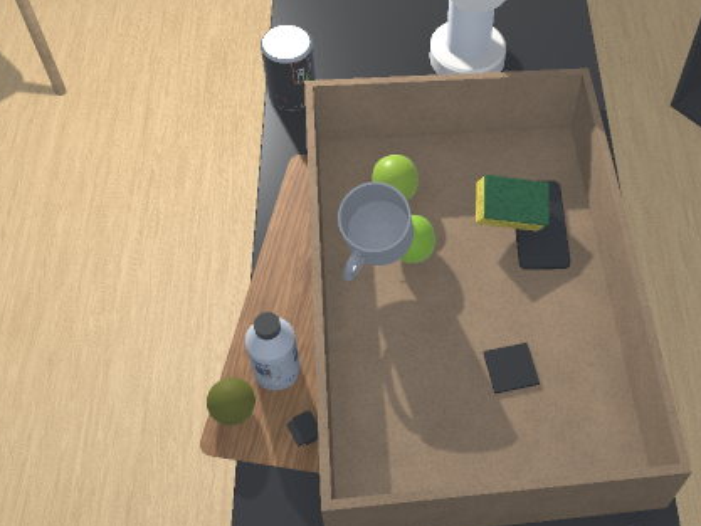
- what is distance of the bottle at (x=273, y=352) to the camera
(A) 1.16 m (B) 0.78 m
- (A) 1.16 m
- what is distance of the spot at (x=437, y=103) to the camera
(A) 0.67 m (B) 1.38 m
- (B) 1.38 m
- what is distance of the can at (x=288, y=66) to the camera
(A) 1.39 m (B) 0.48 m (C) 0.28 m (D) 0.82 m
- (A) 1.39 m
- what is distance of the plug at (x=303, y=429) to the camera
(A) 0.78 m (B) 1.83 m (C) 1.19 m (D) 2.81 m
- (C) 1.19 m
